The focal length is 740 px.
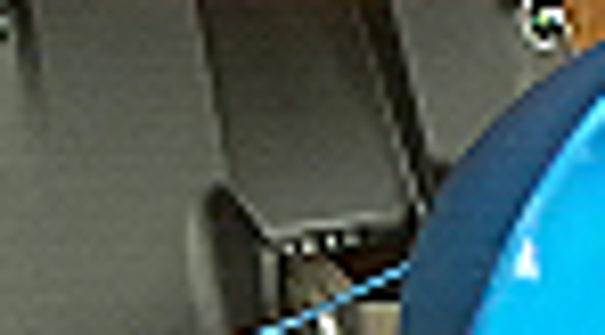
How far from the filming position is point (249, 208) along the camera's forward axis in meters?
0.551

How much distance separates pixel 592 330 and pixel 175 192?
0.354 m

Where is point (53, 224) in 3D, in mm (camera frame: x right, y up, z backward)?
(-159, -36, -473)

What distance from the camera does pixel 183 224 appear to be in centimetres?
50.7

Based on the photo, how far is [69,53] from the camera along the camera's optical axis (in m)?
0.502

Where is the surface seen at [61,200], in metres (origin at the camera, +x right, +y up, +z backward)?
(-0.156, -0.021, -0.479)

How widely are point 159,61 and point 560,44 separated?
1.369ft

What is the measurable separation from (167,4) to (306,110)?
14.8cm

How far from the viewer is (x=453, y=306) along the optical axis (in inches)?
6.84

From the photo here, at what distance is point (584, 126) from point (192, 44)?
438mm

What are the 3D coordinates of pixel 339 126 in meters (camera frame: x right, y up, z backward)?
(0.031, 0.035, -0.630)

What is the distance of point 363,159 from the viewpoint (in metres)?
0.628

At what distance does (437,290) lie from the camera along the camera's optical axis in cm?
18.2

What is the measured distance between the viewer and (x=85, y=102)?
0.500 meters

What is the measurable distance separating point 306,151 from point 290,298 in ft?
0.527

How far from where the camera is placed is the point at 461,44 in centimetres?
68.4

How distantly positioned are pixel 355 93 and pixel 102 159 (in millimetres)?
248

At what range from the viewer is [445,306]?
177 mm
